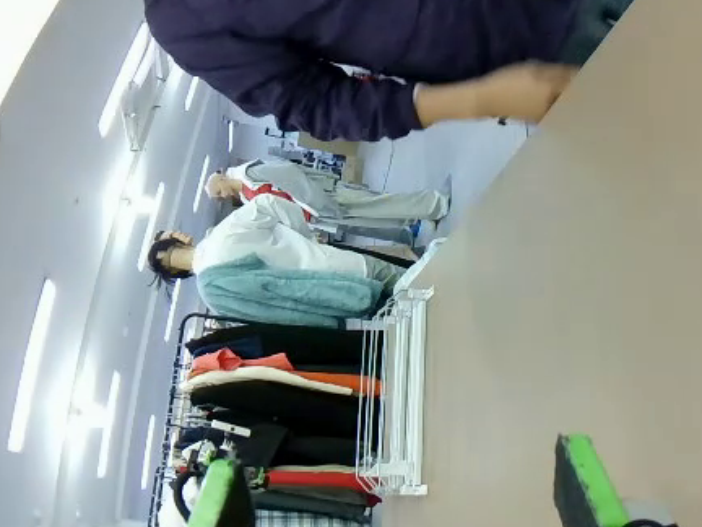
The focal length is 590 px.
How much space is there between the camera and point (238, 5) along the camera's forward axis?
27.60 inches

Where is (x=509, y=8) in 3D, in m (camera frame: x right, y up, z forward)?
(0.198, 0.328, 0.695)

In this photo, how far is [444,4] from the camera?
2.262ft

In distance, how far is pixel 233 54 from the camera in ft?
2.482

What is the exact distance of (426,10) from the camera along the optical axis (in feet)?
2.283

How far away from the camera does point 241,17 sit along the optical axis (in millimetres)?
714

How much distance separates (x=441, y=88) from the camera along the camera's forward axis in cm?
77.2

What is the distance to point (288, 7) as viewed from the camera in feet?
2.296

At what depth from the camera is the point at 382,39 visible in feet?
2.381

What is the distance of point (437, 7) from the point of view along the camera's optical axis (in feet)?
2.272

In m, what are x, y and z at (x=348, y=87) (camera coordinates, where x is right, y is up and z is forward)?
(-0.006, 0.244, 0.799)
